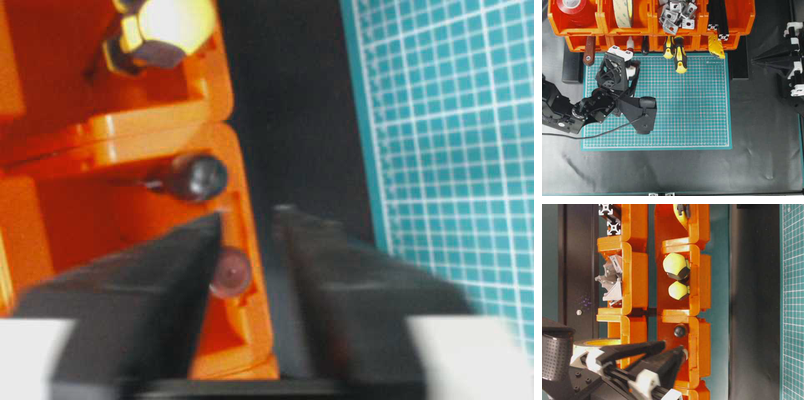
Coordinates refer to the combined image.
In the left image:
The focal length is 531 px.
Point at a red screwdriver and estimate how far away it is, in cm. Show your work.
Location: (229, 275)
Edges: (225, 297), (241, 252)
Size in the image = √((241 − 225)² + (297 − 252)²) = 48 px
True size ≈ 1.8 cm
Depth = focal length × true size ÷ size in the image = 531 × 1.8 ÷ 48 = 19.9 cm
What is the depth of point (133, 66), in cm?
24.0
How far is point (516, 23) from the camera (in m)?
0.27
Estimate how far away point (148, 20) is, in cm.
18.6
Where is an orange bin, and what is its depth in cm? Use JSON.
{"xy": [100, 133], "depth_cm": 21.5}
